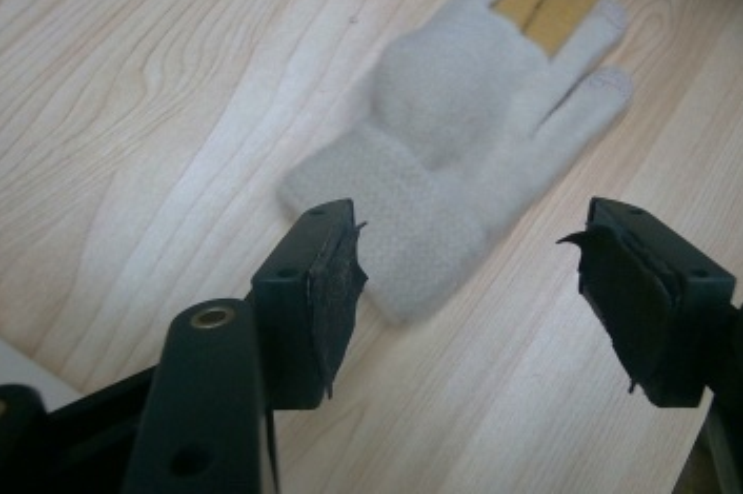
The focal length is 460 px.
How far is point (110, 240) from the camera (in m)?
0.17
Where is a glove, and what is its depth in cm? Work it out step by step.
Position in the image: (487, 110)
Edges: (386, 52), (538, 194)
Size in the image = √((538 − 386)² + (194 − 52)²) = 208 px
Actual size ≈ 9.0 cm
Distance = focal length × actual size / size in the image = 460 × 9.0 / 208 = 19.9 cm
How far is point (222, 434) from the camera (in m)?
0.05
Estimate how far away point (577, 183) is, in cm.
21.5
